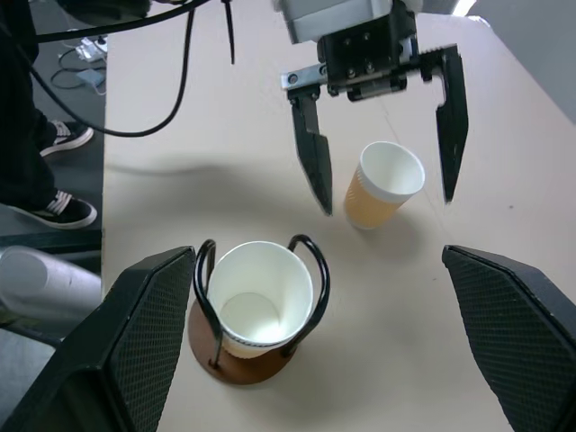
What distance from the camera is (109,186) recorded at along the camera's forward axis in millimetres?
387

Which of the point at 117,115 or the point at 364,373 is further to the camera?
the point at 117,115

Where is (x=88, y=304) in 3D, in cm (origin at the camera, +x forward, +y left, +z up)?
(51.2, 28.4, -12.8)

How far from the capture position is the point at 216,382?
0.997ft

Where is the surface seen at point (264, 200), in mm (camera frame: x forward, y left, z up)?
(414, 22, 20)

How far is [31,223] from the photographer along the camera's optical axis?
3.874 ft

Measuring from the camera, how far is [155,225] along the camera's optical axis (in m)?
0.374

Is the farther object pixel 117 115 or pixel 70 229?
pixel 70 229

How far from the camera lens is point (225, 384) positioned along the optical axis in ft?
0.998

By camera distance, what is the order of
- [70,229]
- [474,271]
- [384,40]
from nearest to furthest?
[474,271]
[384,40]
[70,229]

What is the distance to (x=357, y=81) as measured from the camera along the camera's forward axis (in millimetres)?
195

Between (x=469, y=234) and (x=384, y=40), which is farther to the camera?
(x=469, y=234)

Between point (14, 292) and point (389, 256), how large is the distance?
448 millimetres

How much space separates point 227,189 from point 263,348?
0.217 m

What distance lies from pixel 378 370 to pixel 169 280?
0.308 m

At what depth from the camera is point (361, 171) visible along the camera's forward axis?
0.357 meters

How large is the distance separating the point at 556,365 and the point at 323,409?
287 mm

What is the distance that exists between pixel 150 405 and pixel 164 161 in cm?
38.0

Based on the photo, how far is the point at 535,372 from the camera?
0.067 metres

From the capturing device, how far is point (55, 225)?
46.27 inches

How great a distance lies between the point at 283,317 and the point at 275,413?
0.080 m

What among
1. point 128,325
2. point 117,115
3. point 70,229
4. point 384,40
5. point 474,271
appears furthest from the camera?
point 70,229

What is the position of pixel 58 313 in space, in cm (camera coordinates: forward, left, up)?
(47.8, 30.6, -13.2)
